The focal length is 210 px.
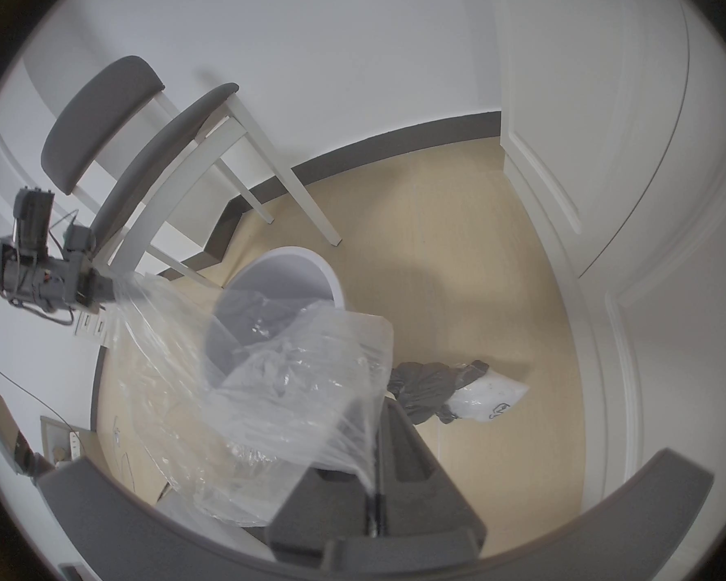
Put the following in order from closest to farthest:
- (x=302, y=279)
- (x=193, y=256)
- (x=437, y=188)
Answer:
(x=302, y=279)
(x=437, y=188)
(x=193, y=256)

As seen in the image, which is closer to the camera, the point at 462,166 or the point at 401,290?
the point at 401,290

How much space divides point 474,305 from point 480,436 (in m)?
0.236

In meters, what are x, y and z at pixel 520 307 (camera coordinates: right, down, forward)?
(0.295, 0.032, 0.333)

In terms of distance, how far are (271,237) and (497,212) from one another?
2.355 ft

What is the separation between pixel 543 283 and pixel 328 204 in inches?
25.31

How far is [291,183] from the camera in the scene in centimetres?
39.2

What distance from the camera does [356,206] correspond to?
2.020 feet

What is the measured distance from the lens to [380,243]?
519 millimetres

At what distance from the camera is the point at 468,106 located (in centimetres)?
47.5

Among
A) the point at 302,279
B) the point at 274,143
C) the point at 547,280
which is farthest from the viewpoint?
the point at 274,143

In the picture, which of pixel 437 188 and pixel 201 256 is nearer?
pixel 437 188

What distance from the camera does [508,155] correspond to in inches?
14.89

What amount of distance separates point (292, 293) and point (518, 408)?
0.412m

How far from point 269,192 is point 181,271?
0.477 meters

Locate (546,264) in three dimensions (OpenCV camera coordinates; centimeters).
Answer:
(37.6, -5.3, 34.0)

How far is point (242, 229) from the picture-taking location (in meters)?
0.843

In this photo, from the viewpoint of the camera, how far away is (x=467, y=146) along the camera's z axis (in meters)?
0.568

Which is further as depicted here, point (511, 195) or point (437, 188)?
point (437, 188)

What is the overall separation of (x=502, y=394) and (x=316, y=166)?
2.804ft

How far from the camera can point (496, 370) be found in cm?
30.8

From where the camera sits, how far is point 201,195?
70.5 centimetres

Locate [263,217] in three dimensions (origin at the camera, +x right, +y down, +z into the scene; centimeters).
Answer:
(-37.4, -27.4, 72.7)
